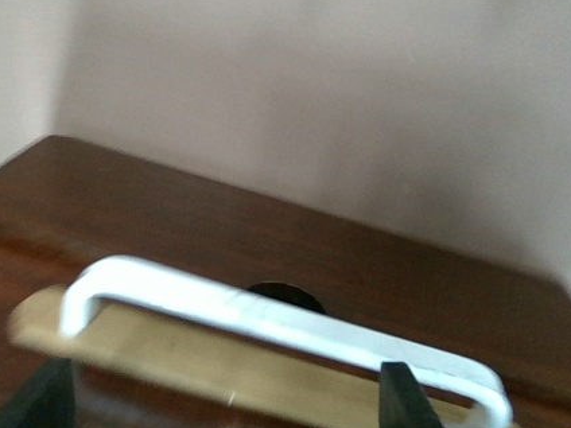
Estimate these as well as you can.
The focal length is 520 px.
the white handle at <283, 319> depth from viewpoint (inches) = 7
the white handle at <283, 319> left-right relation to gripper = right
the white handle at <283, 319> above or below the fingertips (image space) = above
